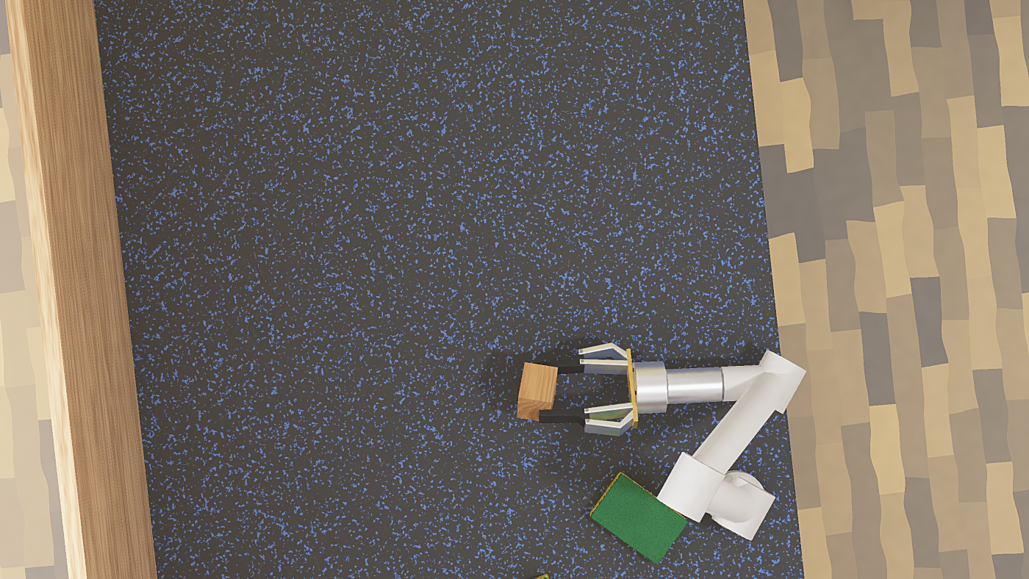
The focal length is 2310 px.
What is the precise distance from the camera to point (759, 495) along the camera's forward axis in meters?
2.94

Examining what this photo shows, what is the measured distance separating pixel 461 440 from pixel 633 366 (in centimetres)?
26.0

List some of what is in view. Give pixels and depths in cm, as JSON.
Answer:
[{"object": "sponge", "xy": [638, 518], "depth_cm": 304.7}]

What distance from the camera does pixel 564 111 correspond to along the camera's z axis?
121.01 inches

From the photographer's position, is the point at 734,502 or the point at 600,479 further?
the point at 600,479

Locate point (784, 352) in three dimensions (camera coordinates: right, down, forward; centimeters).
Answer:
(43.3, 10.1, 369.6)

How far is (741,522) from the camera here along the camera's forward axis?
9.649 ft

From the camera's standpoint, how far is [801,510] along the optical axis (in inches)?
145.64

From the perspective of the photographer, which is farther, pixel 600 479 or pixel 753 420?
pixel 600 479

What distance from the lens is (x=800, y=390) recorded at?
369.7 centimetres

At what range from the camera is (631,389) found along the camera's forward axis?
2.99 m

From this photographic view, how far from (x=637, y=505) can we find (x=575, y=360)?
8.44 inches

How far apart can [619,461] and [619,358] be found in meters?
0.15

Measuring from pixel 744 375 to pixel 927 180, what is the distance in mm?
842

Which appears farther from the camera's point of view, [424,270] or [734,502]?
[424,270]

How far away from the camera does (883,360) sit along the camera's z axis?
3697mm

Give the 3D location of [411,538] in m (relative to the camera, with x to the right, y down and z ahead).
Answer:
(-0.138, 0.332, 3.079)

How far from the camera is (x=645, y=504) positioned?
304.7cm
